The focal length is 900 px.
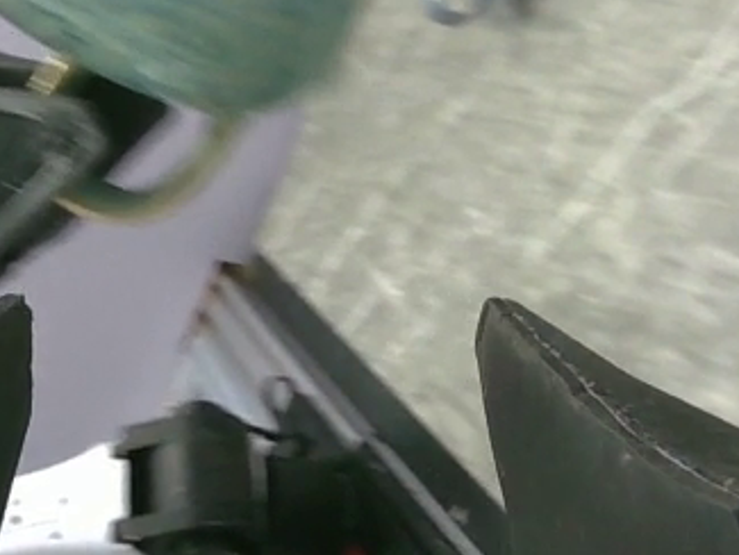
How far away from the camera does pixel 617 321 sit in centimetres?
44.9

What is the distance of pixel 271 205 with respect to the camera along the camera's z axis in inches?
29.99

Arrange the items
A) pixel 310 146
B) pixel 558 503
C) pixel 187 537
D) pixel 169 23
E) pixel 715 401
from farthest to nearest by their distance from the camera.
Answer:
pixel 310 146, pixel 187 537, pixel 715 401, pixel 169 23, pixel 558 503

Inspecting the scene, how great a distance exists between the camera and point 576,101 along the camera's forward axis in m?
0.499

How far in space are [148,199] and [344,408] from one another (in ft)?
1.342

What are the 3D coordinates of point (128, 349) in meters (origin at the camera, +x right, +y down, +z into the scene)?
(-0.219, 0.065, 0.800)

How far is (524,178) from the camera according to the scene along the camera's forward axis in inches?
20.50

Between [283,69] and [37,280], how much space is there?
604 mm

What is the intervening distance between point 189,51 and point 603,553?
13.0 centimetres

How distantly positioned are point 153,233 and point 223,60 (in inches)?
23.72

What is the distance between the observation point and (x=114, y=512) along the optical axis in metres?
0.487

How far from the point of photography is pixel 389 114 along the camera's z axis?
0.645m

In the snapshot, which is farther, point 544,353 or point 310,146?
point 310,146

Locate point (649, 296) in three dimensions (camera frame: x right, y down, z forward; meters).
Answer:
(0.131, 0.008, 0.437)

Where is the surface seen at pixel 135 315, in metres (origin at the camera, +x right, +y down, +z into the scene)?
(-0.210, 0.033, 0.791)

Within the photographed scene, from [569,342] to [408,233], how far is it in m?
0.477

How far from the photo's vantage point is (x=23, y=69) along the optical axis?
0.758 feet

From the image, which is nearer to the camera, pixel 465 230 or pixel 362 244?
pixel 465 230

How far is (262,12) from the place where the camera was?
18.0 cm

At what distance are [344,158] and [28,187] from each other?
48.5cm

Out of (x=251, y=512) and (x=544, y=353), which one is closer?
(x=544, y=353)

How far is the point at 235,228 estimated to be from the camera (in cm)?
79.9

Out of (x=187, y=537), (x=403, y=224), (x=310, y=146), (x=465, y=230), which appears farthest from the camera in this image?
(x=310, y=146)
